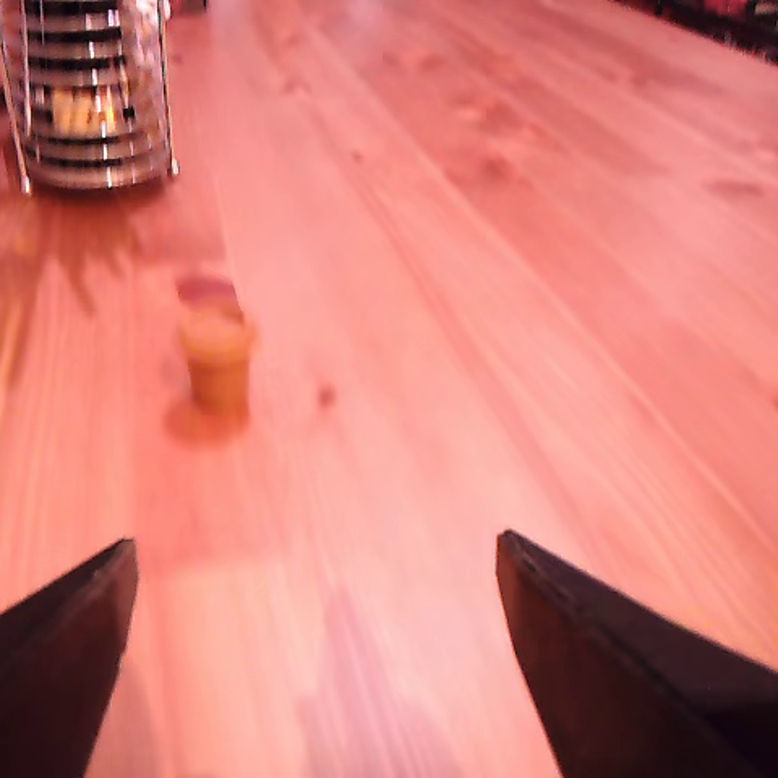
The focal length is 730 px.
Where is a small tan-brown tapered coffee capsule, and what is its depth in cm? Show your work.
Position in the image: (219, 336)
Opposite edges: (218, 300), (218, 414)
Apparent size = 414 - 300 = 114 px
True size ≈ 4.1 cm
Distance = focal length × true size / apparent size = 730 × 4.1 / 114 = 26.3 cm
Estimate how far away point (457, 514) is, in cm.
22.6
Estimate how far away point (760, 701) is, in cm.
6.9
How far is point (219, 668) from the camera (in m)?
0.185
